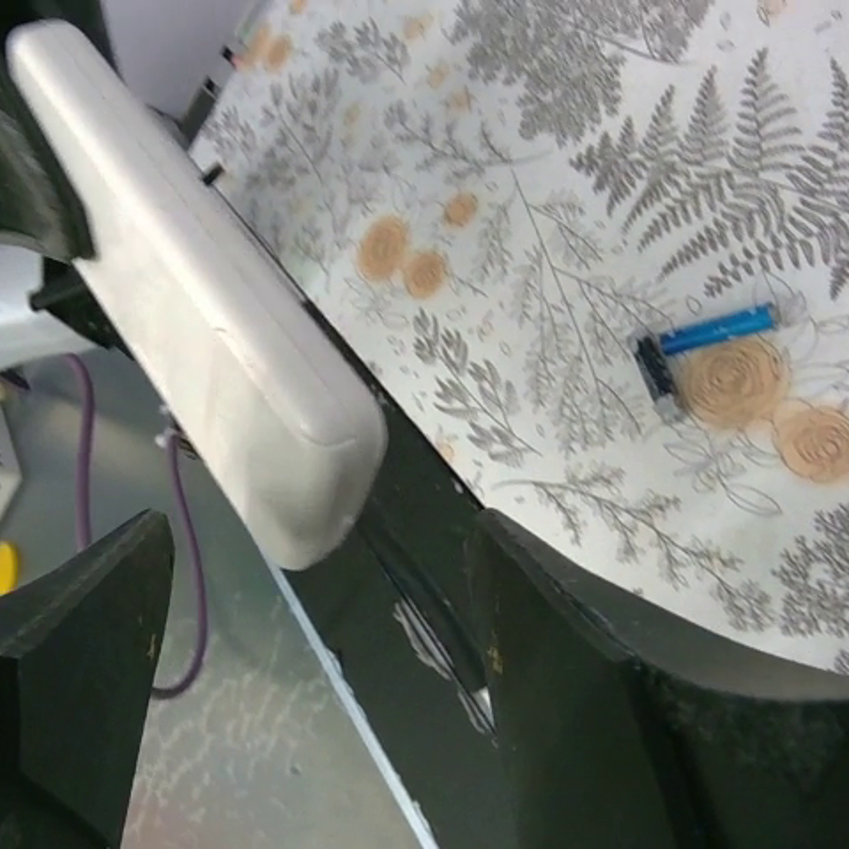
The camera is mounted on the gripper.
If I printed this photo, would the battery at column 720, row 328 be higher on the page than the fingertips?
Yes.
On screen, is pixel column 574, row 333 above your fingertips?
Yes.
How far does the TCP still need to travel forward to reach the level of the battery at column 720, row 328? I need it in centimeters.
About 14.2 cm.
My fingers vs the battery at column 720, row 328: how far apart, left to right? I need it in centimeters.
15.7 cm to the right.
